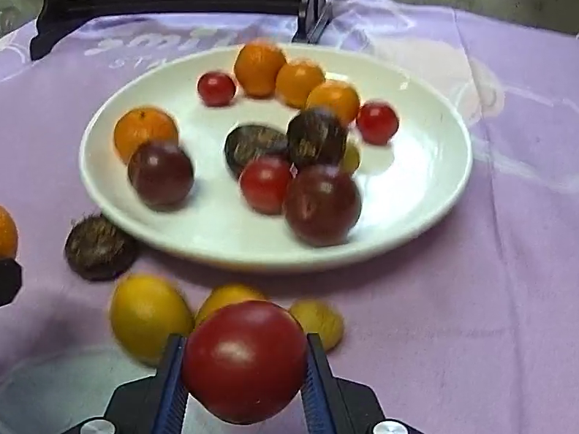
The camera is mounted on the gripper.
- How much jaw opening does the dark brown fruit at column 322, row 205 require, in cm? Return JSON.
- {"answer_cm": 3.7}
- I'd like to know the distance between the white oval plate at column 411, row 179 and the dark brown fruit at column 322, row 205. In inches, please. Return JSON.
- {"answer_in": 3.6}
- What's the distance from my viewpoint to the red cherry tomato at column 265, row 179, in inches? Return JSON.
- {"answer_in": 9.6}
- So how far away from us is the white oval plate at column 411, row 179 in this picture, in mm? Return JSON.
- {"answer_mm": 273}
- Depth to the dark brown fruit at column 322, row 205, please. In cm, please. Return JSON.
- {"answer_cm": 21.7}
